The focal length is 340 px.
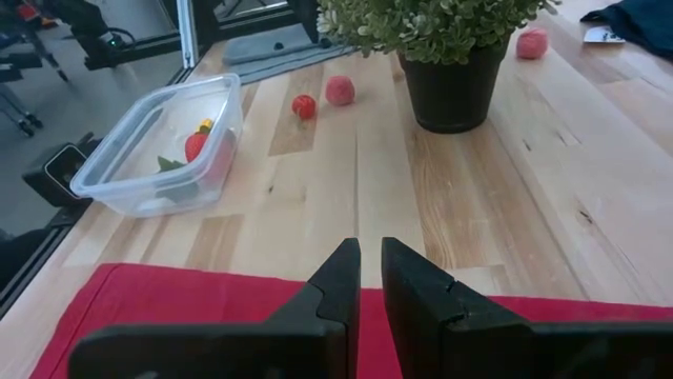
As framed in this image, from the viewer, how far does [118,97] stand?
10.136ft

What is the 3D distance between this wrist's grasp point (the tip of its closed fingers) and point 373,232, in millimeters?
134

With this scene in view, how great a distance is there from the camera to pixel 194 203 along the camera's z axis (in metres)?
0.295

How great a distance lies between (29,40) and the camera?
3.410 meters

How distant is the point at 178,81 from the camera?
21.76 inches

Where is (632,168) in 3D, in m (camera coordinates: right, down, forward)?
(0.203, -0.016, 0.233)

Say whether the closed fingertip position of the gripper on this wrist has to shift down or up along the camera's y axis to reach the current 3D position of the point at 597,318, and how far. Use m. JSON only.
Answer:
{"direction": "down", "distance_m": 0.043}

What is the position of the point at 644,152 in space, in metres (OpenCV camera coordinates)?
(0.219, -0.028, 0.241)

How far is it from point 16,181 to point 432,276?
313.6cm

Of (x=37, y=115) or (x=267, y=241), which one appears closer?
(x=267, y=241)

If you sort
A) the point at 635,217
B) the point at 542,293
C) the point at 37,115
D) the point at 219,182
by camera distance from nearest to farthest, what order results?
the point at 542,293
the point at 635,217
the point at 219,182
the point at 37,115

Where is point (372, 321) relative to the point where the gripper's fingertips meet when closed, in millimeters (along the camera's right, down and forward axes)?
(9, 53, 80)

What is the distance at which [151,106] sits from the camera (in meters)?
0.379

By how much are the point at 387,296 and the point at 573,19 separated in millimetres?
478

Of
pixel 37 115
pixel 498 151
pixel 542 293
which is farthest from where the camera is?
pixel 37 115

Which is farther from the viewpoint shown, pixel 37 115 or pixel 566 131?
pixel 37 115

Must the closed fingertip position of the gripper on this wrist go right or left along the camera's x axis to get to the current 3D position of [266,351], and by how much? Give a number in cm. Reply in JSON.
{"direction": "left", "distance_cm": 1.8}

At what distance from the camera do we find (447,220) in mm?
235

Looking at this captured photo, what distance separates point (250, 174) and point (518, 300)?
0.786 ft

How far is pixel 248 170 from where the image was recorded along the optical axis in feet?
1.079

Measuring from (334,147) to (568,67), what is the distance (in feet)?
0.808

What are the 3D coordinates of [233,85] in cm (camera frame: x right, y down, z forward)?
(-10.4, -10.7, 34.5)

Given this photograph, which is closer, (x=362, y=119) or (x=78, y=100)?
(x=362, y=119)

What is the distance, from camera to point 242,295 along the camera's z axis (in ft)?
0.705

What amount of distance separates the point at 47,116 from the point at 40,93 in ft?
2.510

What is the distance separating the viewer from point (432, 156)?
0.286m

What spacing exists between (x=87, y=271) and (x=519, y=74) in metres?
0.437
